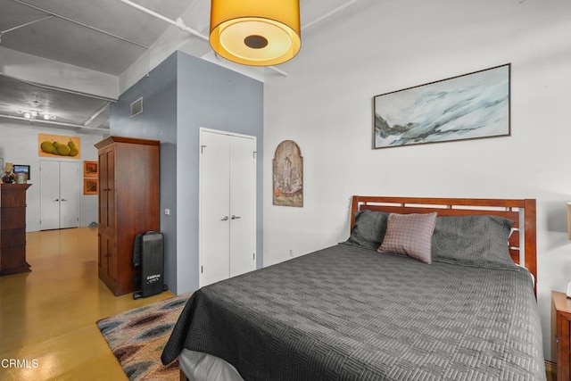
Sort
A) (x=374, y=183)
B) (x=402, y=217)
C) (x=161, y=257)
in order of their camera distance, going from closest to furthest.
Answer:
(x=402, y=217) → (x=374, y=183) → (x=161, y=257)

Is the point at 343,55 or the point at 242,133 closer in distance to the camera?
the point at 343,55

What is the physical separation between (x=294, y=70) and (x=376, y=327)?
3.60m

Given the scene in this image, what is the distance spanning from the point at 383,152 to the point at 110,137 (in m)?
3.42

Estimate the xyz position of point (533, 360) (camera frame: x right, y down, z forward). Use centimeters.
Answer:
(90, 62, 98)

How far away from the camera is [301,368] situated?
43.1 inches

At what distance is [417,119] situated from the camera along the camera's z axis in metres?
2.73

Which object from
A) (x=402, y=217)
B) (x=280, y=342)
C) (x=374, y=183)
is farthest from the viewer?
(x=374, y=183)

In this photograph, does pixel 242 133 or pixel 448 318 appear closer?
pixel 448 318

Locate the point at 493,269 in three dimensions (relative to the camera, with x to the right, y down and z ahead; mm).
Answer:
(1548, 584, 1994)

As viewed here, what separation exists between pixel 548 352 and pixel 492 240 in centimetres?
96

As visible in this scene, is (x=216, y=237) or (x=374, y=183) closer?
(x=374, y=183)

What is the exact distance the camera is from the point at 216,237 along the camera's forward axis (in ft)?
12.7

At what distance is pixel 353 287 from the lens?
1707mm

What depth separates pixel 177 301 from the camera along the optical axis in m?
3.31

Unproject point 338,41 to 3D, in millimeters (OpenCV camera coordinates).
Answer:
(663, -1860, 3350)

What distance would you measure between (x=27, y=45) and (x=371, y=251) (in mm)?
5628

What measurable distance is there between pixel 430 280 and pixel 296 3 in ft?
6.43

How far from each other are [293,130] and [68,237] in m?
7.27

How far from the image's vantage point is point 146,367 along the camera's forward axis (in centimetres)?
212

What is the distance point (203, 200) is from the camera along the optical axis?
12.2 ft

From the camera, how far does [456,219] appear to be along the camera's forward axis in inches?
92.4

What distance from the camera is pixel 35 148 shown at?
8.00 meters
